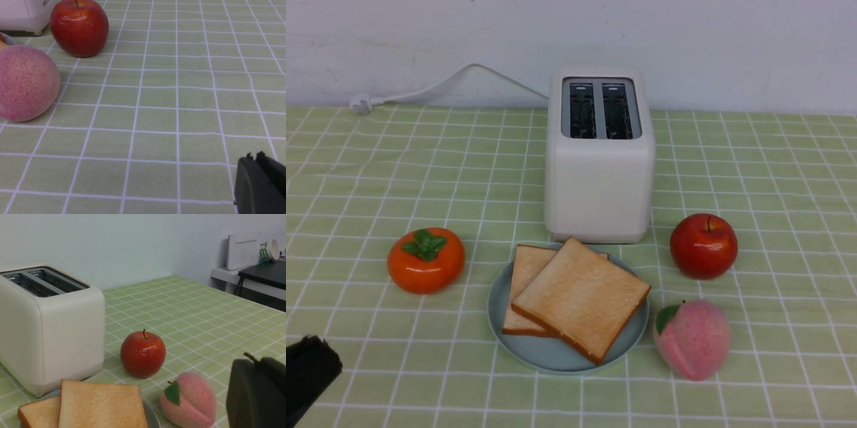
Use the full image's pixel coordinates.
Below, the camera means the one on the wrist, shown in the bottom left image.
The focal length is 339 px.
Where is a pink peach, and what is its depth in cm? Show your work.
Position in the image: (188, 400)
Edges: (160, 400), (216, 400)
Size in pixels = 216 - 160 = 56 px
Physical size ~ 8.0 cm
Depth = focal length * physical size / size in pixels = 339 * 8.0 / 56 = 48.4 cm
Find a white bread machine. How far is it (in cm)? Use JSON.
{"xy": [41, 327], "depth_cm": 46.5}
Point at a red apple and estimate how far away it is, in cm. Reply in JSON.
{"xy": [142, 353], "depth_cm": 56.7}
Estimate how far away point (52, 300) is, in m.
0.469
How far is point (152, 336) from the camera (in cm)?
60.2
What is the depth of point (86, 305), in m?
0.506
